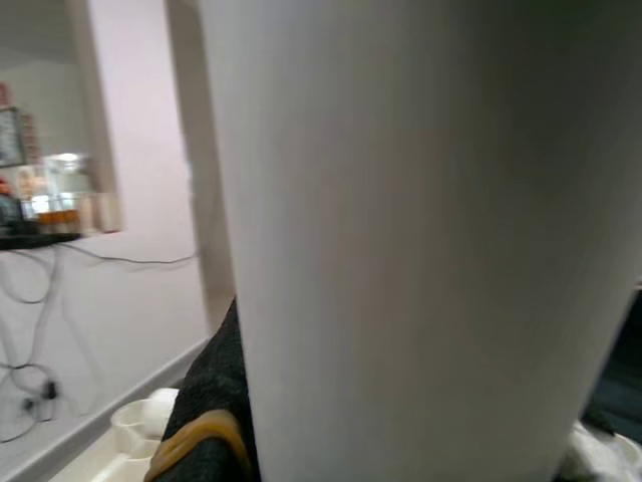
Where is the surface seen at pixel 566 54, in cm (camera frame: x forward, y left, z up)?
(4.3, -2.6, 1.9)

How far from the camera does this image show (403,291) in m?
0.05

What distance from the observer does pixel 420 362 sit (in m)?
0.06

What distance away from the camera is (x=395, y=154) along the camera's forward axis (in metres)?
0.05

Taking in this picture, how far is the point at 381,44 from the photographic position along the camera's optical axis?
0.143 ft

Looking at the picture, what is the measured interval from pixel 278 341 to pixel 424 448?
0.03 m

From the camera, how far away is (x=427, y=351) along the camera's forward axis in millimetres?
56

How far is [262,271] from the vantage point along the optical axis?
0.06 m

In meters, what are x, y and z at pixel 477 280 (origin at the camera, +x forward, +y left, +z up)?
(0.052, -0.020, -0.006)

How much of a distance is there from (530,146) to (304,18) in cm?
2.9

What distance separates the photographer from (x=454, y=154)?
0.153 feet

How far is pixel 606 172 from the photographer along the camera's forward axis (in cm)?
4.8

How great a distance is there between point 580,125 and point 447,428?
44 mm

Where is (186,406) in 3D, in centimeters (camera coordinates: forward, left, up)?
(6.5, 2.1, -2.7)

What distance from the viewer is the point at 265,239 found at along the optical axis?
57 mm

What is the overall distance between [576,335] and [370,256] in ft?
0.11
